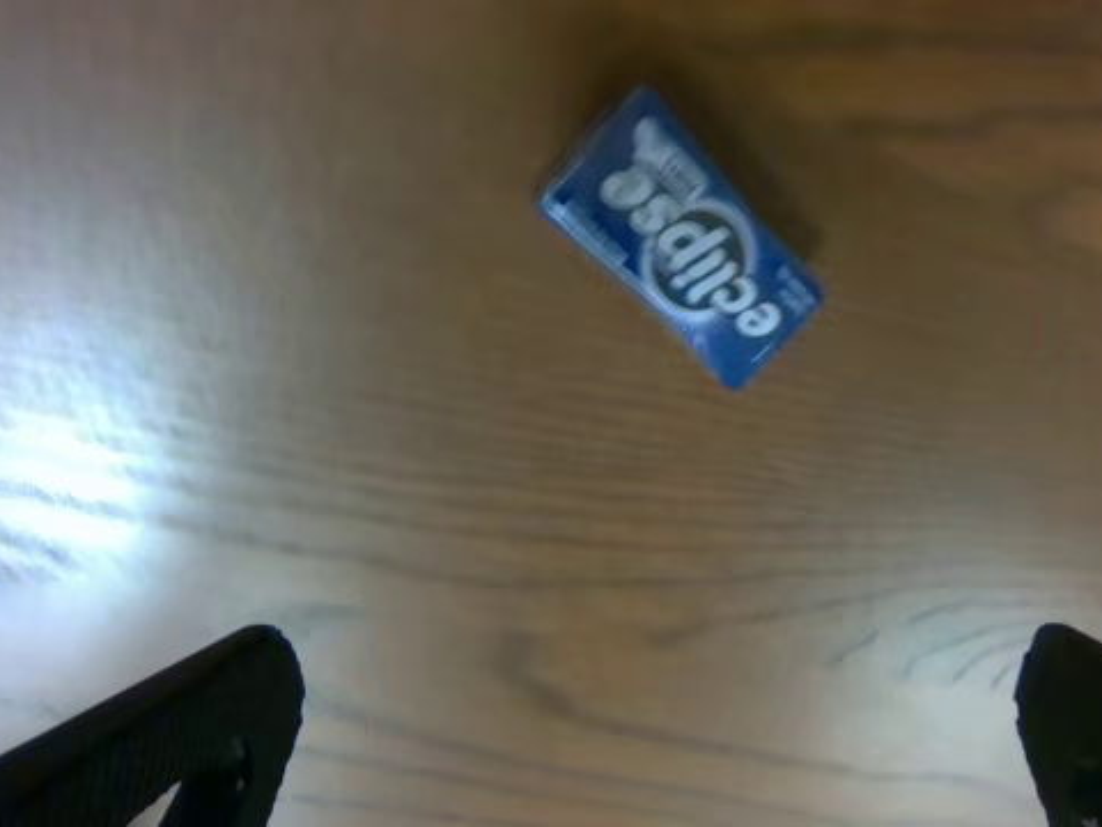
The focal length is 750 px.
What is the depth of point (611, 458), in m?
0.231
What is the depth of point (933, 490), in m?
0.271
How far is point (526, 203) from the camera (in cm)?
19.8
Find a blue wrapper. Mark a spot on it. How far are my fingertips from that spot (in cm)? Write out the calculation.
Where the fingertips would meet: pixel (650, 684), depth ≈ 9.5 cm
Blue wrapper: pixel (641, 198), depth ≈ 18.3 cm
Forward = object depth - fingertip depth = 18.3 - 9.5 = 8.8 cm
Right of the fingertips ≈ -0.2 cm
Down from the fingertips ≈ -8.7 cm
Distance = √(forward² + right² + down²) = √(8.8² + (-0.2)² + (-8.7)²) = 12.4 cm
